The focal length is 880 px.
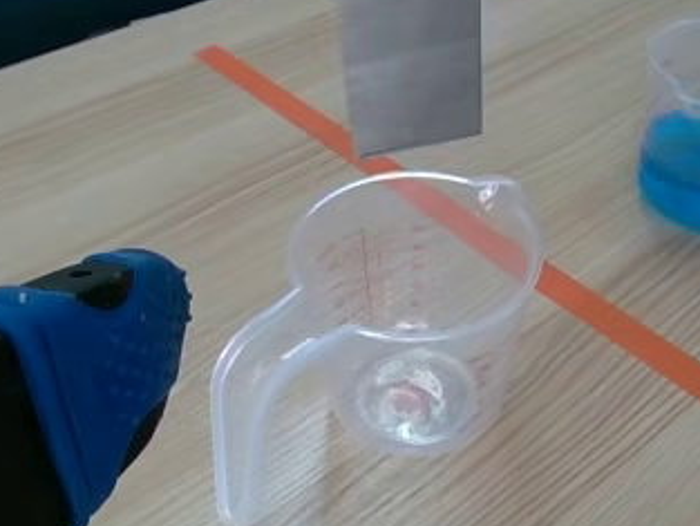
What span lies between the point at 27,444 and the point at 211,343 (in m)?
0.331

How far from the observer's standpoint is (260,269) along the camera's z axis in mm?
460

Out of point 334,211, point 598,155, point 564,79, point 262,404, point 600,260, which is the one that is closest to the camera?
point 262,404

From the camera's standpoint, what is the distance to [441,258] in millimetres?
364

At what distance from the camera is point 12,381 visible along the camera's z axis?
88mm

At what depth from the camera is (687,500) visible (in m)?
0.338

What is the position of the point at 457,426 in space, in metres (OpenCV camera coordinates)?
(0.044, 0.066, 0.349)

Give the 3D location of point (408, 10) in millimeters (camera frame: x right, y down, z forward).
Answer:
(17, -70, 246)

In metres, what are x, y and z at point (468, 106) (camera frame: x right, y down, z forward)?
(0.037, -0.049, 0.274)

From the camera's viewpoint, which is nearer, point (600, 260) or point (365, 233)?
point (365, 233)

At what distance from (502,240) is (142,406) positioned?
254 mm

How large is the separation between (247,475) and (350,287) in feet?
0.274

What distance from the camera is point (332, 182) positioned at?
0.518 m

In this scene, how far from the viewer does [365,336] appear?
0.966 ft

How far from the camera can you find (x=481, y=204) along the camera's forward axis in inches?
13.49

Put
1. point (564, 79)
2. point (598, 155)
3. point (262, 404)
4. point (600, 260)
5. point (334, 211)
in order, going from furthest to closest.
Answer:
1. point (564, 79)
2. point (598, 155)
3. point (600, 260)
4. point (334, 211)
5. point (262, 404)

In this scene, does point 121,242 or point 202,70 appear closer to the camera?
point 121,242

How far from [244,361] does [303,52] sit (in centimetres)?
39.6

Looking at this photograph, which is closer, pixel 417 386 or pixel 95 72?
pixel 417 386

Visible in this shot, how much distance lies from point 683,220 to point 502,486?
0.207m

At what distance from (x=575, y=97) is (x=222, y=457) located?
1.272 ft

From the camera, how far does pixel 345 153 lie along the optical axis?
541mm

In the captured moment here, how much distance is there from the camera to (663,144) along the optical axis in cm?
45.9
